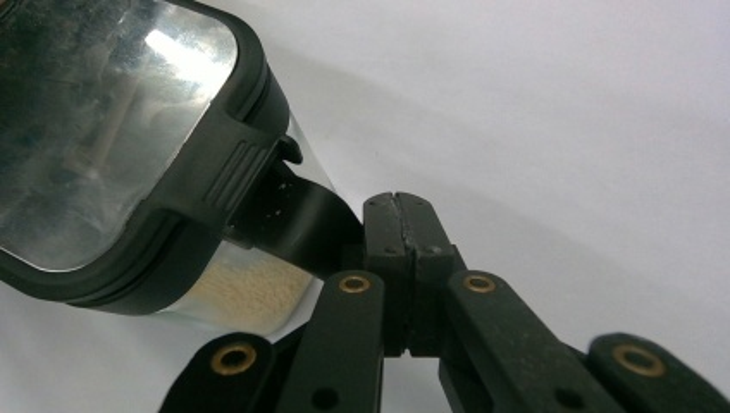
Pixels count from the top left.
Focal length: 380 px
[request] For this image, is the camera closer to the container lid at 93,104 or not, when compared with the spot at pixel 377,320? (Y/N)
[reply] N
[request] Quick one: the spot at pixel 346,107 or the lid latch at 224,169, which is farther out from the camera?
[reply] the spot at pixel 346,107
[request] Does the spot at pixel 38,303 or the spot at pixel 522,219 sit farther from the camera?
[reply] the spot at pixel 38,303
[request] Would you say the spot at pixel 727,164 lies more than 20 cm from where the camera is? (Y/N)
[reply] N
